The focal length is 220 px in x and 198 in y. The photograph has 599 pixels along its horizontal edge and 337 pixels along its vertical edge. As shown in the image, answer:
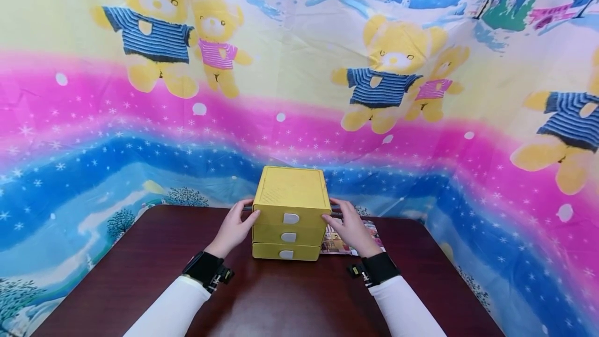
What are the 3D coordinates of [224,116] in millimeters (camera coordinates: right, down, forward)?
(-216, -168, 641)

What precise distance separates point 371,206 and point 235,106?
24.32 inches

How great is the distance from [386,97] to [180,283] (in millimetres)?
663

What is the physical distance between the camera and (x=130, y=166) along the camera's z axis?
0.699m

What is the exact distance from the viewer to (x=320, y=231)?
571 mm

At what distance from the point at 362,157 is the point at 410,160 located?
16.4 cm

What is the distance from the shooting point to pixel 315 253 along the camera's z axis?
0.613 metres

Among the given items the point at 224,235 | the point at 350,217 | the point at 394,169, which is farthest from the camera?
the point at 394,169

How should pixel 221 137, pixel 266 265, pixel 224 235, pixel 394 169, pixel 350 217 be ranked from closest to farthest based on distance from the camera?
pixel 224 235
pixel 350 217
pixel 266 265
pixel 221 137
pixel 394 169

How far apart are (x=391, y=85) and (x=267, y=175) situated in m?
0.428

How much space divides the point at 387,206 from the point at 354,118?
1.364 feet

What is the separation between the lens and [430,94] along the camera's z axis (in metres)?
0.651

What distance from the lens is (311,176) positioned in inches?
25.99

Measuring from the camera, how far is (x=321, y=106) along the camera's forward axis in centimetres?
64.9

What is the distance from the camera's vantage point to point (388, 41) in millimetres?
538

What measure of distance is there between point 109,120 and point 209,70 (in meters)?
0.322

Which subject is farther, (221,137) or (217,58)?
(221,137)

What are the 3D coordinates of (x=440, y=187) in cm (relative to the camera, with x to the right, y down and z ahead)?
(51.9, 7.8, 81.4)

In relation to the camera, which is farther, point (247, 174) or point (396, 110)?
point (247, 174)

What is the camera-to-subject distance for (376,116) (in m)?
0.645

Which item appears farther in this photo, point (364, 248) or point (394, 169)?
point (394, 169)

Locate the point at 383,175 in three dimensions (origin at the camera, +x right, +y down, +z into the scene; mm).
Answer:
(302, 28, 793)

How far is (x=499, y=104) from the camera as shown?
24.18 inches
